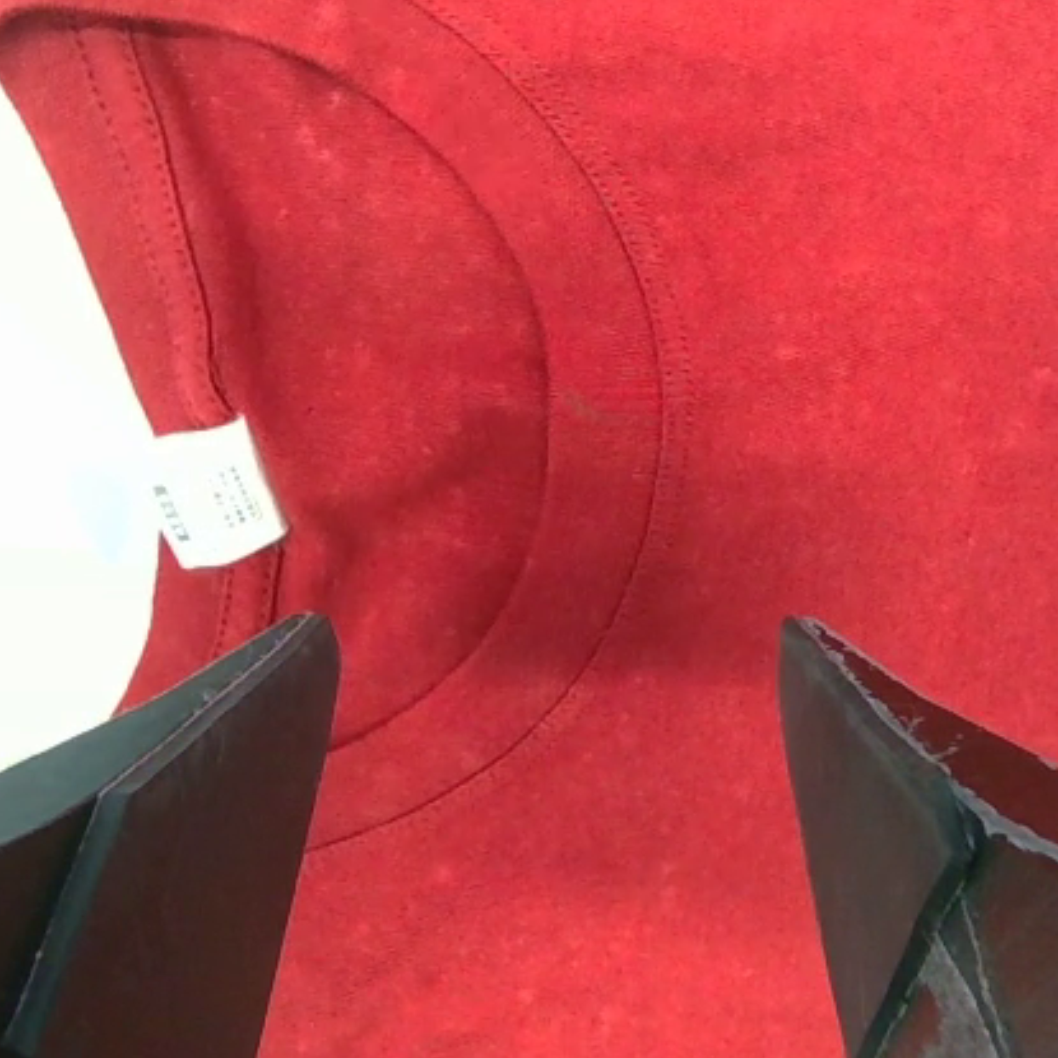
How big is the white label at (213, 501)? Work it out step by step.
Actual size ≈ 2.6 cm
Opposite edges: (186, 432), (236, 560)
Size in the image = √((236 - 186)² + (560 - 432)²) = 137 px
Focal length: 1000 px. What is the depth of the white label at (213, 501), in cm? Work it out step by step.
Depth = focal length × actual size / size in the image = 1000 × 2.6 / 137 = 19.0 cm
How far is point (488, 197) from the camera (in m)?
0.174
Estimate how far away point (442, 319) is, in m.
0.181
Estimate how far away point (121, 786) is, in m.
0.084
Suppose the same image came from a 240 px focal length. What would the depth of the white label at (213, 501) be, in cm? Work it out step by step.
Depth = focal length × actual size / size in the image = 240 × 2.6 / 137 = 4.6 cm
